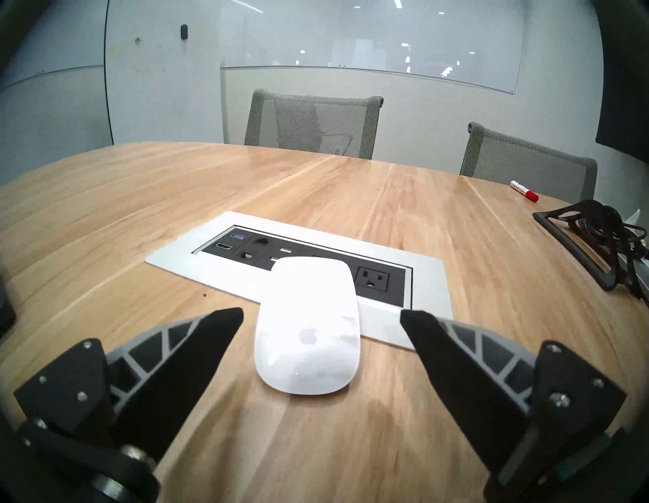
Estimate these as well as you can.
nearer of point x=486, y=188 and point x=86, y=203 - Point x=86, y=203
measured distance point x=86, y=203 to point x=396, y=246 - 415 mm
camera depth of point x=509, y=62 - 1561 mm
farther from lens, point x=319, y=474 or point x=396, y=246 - Point x=396, y=246
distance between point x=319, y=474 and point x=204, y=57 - 2855 mm
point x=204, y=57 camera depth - 1993 mm
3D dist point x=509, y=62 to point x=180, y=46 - 2700 mm
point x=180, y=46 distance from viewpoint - 1723 mm
